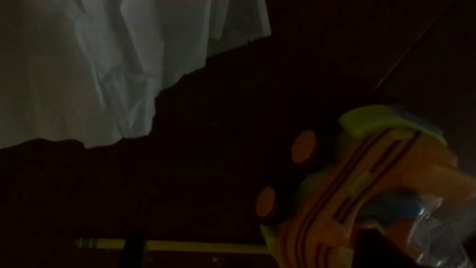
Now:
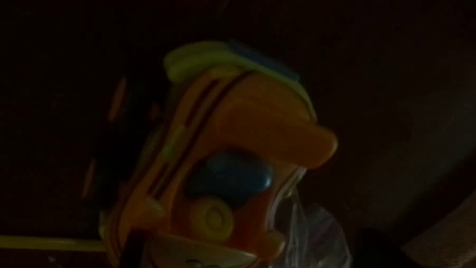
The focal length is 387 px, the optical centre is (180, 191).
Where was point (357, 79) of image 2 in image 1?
[473, 123]
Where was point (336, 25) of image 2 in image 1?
[465, 86]
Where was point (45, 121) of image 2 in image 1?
[239, 159]
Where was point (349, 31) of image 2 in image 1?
[473, 89]
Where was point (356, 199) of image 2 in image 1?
[457, 212]
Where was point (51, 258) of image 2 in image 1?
[214, 259]
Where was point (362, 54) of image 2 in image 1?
out of view
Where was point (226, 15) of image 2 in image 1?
[385, 82]
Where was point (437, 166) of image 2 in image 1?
out of view
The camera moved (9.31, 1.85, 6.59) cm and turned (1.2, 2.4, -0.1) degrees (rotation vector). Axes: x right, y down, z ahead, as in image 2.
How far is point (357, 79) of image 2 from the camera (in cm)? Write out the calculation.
Same point in image 1: (473, 123)
Lens distortion: small
Corrected for the turn = (473, 123) rotated by (-1.2, -2.4, 0.1) degrees = (447, 134)
Disparity in x = 447 - 357 = 90 px
Pixels from centre = 447 - 180 = 267 px
Depth = (focal length × move right - pixels from centre × move ahead) / disparity = (387 × 9.31 - 267 × 6.59) / 90 = (3602.97 - 1759.53) / 90 = 1843.44 / 90 = 20.5 cm
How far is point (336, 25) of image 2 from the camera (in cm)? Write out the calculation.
Same point in image 1: (465, 86)
Lens distortion: small
Corrected for the turn = (465, 86) rotated by (-1.2, -2.4, 0.1) degrees = (439, 98)
Disparity in x = 439 - 336 = 103 px
Pixels from centre = 439 - 180 = 259 px
Depth = (focal length × move right - pixels from centre × move ahead) / disparity = (387 × 9.31 - 259 × 6.59) / 103 = (3602.97 - 1706.81) / 103 = 1896.16 / 103 = 18.4 cm
